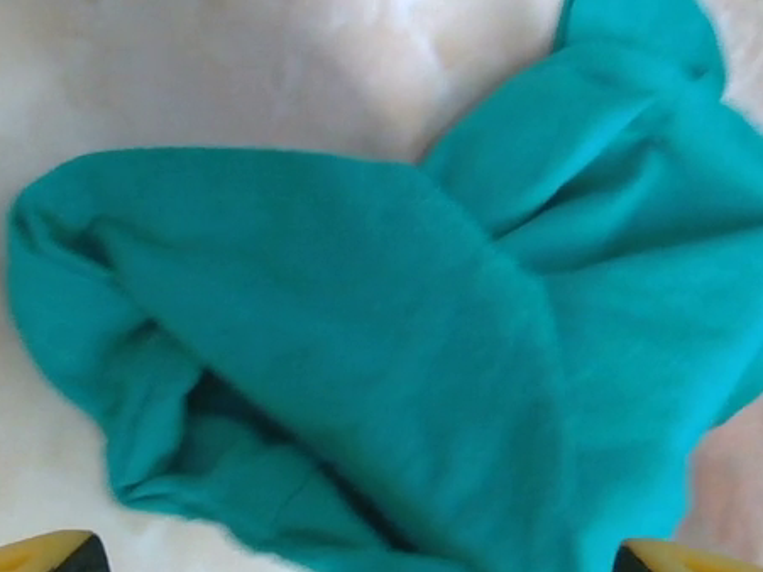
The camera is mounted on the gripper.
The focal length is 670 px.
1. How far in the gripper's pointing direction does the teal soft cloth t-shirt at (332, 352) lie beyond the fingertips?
45 millimeters
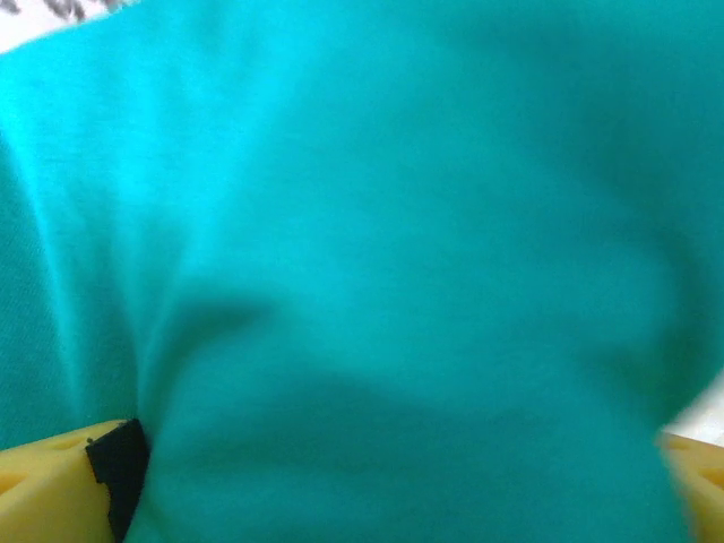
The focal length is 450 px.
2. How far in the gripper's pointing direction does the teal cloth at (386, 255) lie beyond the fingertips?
46 millimeters
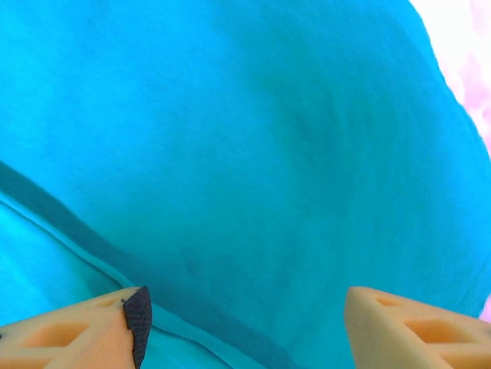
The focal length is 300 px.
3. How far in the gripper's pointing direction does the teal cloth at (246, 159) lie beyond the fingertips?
43 millimeters
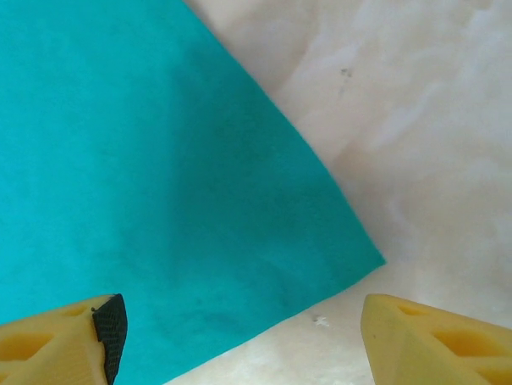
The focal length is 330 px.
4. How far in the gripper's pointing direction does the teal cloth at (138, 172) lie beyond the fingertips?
62 millimeters
